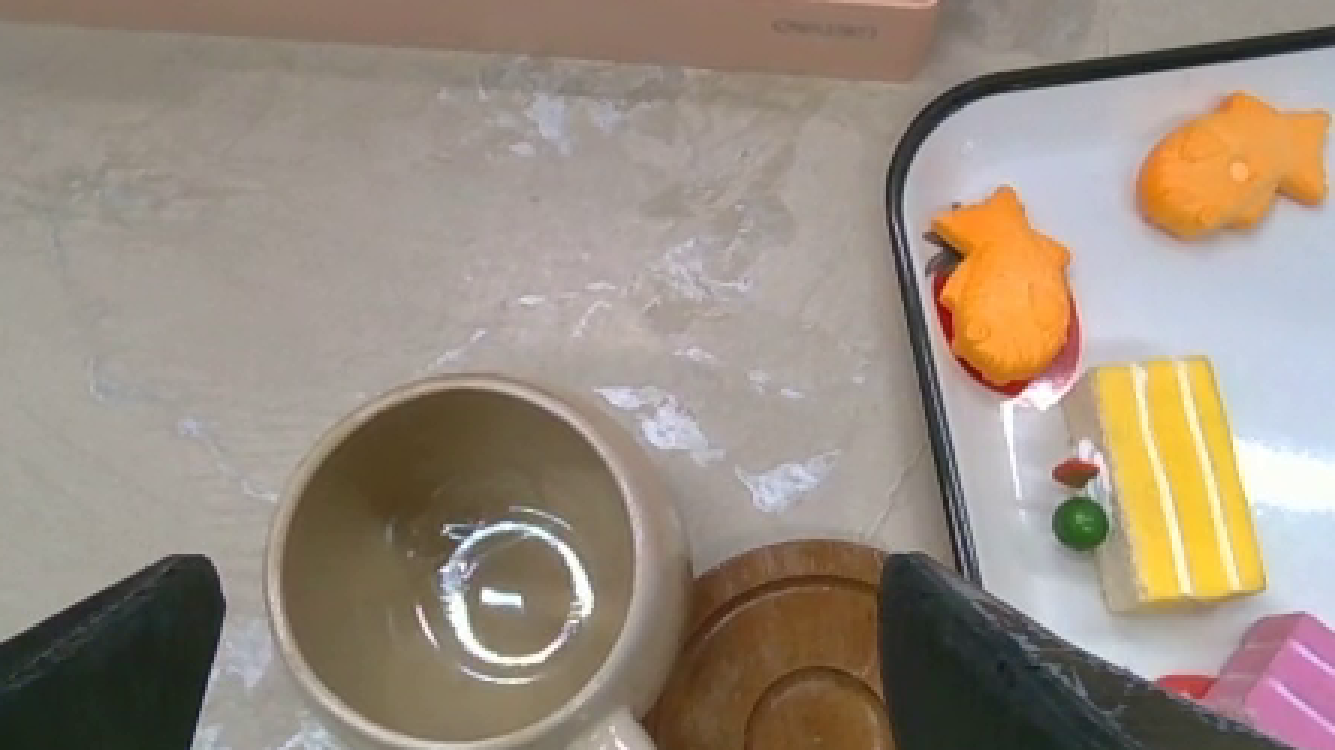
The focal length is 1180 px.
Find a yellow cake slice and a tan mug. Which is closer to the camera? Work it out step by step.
Yellow cake slice: pixel (1179, 546), depth ≈ 30.1 cm
Tan mug: pixel (477, 561), depth ≈ 33.4 cm
Comparison: 30.1 < 33.4
Answer: yellow cake slice
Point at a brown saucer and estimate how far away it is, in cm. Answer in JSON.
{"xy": [769, 721], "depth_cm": 32.1}
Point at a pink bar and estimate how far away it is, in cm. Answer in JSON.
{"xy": [1300, 682], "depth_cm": 28.9}
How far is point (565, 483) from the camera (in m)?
0.31
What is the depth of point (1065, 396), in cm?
33.6
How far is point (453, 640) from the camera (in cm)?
33.0
